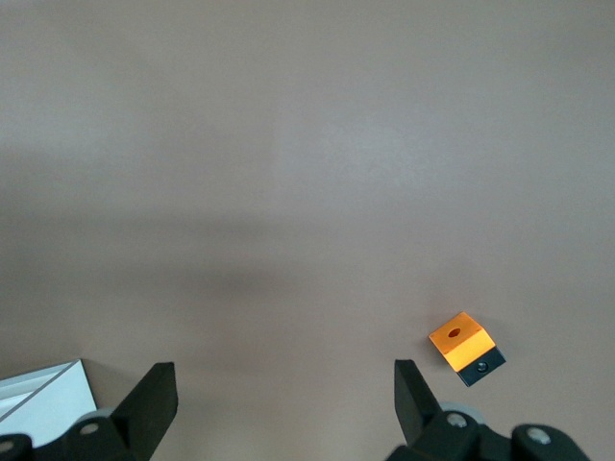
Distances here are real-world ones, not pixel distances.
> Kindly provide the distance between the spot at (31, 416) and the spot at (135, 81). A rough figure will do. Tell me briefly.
roughly 0.50 m
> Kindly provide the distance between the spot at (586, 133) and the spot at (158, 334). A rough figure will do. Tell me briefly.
roughly 0.75 m
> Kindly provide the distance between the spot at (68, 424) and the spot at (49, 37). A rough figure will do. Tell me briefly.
roughly 0.58 m
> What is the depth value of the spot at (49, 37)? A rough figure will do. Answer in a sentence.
It's about 0.55 m away.
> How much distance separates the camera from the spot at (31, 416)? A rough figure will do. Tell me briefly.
Looks like 0.50 m.
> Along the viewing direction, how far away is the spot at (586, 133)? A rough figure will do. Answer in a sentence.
The camera is 0.57 m from the spot at (586, 133).
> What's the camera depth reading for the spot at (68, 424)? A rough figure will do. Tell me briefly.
Roughly 0.56 m from the viewpoint.
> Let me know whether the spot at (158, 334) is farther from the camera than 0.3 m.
yes
